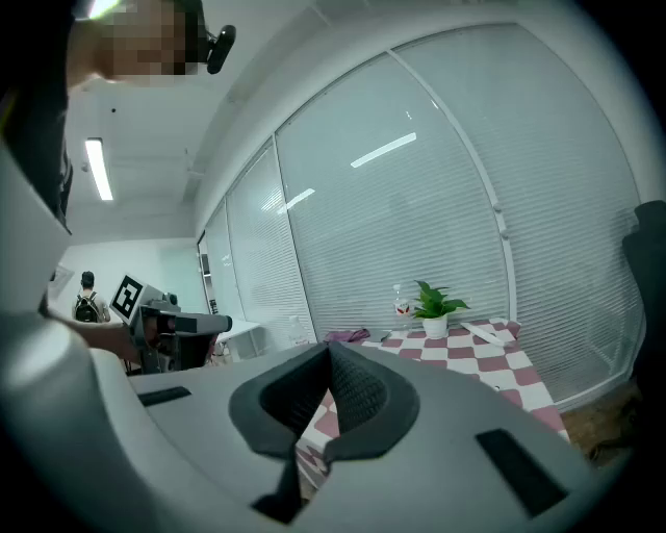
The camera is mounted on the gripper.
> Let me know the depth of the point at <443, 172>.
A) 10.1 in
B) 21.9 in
B
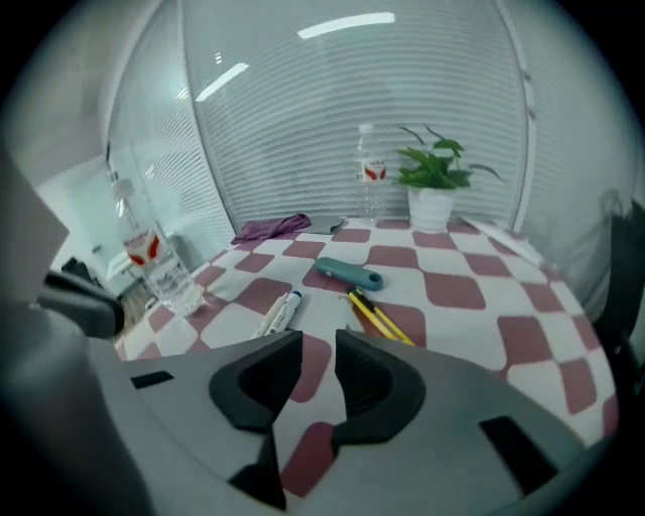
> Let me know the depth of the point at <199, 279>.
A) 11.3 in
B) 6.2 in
A
